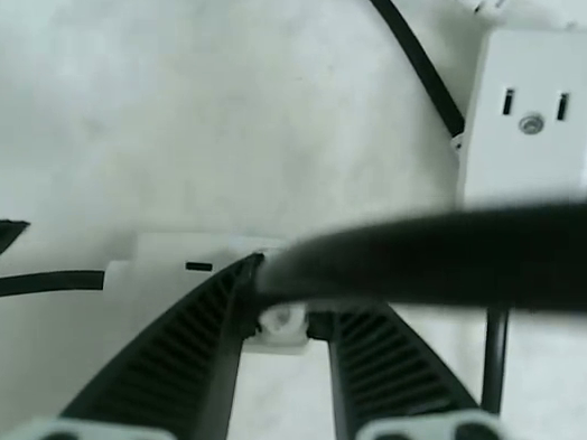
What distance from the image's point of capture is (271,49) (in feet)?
0.409

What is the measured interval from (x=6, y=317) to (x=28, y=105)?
5.1 centimetres

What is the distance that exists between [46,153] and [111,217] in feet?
0.071

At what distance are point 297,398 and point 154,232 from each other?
0.176 feet

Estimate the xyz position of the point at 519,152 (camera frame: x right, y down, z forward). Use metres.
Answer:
(0.057, -0.017, 0.125)

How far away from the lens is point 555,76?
125 millimetres

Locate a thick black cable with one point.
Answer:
[468,255]

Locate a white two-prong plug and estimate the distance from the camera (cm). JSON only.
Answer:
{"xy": [283, 325], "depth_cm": 12.0}

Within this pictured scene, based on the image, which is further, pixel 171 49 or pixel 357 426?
pixel 171 49

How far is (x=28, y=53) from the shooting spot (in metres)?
0.124

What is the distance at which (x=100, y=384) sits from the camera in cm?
8.9

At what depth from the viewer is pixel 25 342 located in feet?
0.408

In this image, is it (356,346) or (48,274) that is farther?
(48,274)

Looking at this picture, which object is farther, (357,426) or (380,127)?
(380,127)

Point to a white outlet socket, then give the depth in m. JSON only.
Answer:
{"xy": [536, 115], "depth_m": 0.125}

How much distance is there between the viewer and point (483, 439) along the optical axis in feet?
0.253

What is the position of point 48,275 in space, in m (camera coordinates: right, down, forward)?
(-0.059, 0.013, 0.124)

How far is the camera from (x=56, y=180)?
0.406 feet

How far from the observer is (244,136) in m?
0.125
